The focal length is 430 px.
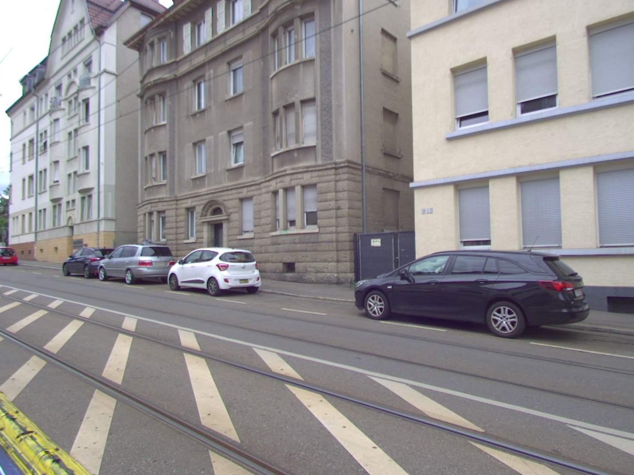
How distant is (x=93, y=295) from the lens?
41.5ft

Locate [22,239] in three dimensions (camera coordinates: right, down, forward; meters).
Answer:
(-27.42, 0.22, 40.26)

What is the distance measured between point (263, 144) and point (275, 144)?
0.64 metres

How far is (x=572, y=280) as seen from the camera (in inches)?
268

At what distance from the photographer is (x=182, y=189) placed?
73.7 ft

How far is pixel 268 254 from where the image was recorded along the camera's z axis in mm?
17368

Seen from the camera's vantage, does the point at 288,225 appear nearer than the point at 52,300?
No

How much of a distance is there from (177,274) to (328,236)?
5369 mm

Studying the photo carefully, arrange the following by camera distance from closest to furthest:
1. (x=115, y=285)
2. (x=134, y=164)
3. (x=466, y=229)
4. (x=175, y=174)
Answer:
(x=466, y=229), (x=115, y=285), (x=175, y=174), (x=134, y=164)

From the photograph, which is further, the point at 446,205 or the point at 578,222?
the point at 446,205

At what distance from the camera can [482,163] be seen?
11.4 metres

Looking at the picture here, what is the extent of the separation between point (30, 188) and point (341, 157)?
121ft

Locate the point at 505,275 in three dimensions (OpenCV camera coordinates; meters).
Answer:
(3.23, 0.64, 7.25)

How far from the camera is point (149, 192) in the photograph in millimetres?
23980

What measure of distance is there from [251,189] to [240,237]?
87.2 inches

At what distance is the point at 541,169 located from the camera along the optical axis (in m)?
10.6

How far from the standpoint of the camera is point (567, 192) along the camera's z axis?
10018 millimetres

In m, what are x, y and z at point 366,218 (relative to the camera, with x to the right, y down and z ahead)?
(1.86, -0.69, 15.99)

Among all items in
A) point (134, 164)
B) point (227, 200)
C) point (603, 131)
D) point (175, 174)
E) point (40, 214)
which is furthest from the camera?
point (40, 214)

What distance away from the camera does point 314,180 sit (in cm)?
1587

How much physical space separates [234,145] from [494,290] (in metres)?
15.8

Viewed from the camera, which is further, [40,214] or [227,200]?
[40,214]

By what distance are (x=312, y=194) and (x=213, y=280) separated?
16.6 feet
